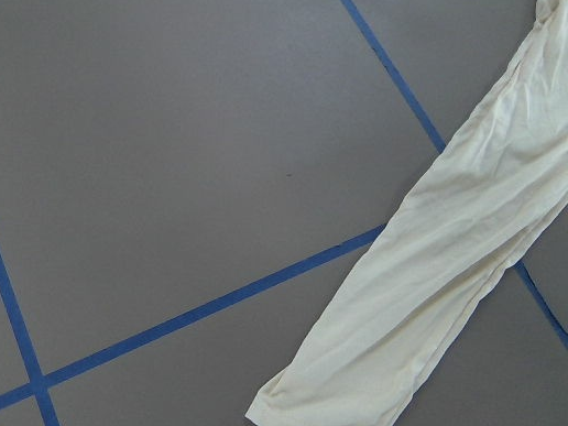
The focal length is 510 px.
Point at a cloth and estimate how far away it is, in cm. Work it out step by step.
Location: (491, 194)
Edge pixels: (409, 195), (511, 265)
Size in pixels = √((511 - 409)² + (265 - 195)²) = 124 px
True size ≈ 10.3 cm
Depth = focal length × true size / size in pixels = 510 × 10.3 / 124 = 42.4 cm
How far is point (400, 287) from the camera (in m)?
0.419
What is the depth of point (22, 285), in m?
0.416
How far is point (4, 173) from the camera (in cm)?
44.5
